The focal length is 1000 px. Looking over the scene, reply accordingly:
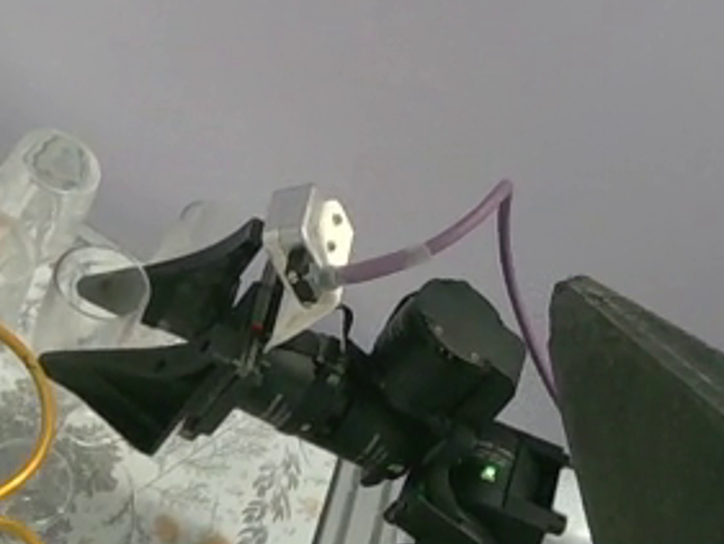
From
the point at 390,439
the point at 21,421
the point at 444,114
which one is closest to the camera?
the point at 390,439

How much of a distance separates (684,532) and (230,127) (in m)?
0.760

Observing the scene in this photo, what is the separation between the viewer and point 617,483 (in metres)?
0.127

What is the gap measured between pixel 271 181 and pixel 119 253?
165 millimetres

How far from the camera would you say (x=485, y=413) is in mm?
534

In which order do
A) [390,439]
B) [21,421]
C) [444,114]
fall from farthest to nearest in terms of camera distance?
[444,114] > [21,421] > [390,439]

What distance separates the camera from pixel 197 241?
63.3 cm

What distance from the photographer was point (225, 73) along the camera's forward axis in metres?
0.807

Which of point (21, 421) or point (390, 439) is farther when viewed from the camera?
point (21, 421)

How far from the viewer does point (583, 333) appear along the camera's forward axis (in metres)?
0.139

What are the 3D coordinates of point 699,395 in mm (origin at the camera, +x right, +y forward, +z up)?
(33, 103, -12)

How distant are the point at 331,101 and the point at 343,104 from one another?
0.42 inches

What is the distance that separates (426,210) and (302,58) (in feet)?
0.547

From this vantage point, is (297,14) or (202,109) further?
(202,109)

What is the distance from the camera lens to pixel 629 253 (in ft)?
2.732

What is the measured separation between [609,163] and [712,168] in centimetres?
7.4

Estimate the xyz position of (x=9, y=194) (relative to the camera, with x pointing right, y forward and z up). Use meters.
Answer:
(-0.229, 0.633, 0.050)

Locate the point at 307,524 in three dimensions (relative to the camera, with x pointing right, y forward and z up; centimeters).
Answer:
(-4.5, 81.5, -19.7)

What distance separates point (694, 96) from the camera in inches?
29.08

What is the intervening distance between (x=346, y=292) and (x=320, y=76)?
217 millimetres

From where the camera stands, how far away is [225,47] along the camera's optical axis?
2.599 feet

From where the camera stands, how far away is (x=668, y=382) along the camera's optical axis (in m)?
0.110
